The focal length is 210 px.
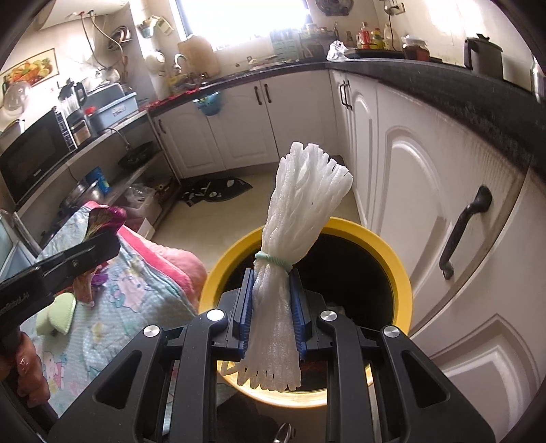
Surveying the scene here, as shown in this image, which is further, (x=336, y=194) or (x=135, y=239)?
(x=135, y=239)

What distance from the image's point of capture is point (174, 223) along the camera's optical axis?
52.84 inches

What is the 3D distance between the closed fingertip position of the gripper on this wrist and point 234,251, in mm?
194

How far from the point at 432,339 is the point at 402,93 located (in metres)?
0.369

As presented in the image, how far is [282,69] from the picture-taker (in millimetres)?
968

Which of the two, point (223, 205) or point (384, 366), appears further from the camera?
point (223, 205)

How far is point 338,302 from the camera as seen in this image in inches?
14.97

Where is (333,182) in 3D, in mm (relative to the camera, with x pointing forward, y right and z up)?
(101, 31, 21)

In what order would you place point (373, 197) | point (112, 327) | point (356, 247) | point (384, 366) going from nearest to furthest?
1. point (384, 366)
2. point (112, 327)
3. point (356, 247)
4. point (373, 197)

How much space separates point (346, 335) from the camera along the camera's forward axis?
66 mm

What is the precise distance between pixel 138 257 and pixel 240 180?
1.297 meters

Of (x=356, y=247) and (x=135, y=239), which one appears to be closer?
(x=356, y=247)

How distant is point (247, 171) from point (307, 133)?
20.73 inches

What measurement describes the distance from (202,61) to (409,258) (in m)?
1.948

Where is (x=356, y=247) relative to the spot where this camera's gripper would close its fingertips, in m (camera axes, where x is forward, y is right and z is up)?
(0.164, 0.125, 0.002)

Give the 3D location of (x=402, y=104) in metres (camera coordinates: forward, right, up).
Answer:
(0.249, 0.212, 0.193)

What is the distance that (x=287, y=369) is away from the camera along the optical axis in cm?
8.2

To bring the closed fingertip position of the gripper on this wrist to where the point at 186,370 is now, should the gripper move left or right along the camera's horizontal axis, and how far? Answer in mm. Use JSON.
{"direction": "left", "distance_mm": 27}

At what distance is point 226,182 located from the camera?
4.999ft

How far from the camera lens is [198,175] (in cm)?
158.5

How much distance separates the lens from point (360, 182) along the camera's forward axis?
0.795m

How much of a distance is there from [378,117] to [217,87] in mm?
1082

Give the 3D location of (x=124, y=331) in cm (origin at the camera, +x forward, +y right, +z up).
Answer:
(18.6, -18.2, -13.3)

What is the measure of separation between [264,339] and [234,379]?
14.1 cm

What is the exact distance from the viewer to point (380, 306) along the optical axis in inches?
9.96

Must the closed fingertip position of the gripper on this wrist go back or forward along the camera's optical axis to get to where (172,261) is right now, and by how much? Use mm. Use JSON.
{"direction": "forward", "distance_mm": 144}

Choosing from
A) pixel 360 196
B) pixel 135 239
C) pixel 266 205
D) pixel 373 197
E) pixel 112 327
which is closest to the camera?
pixel 112 327
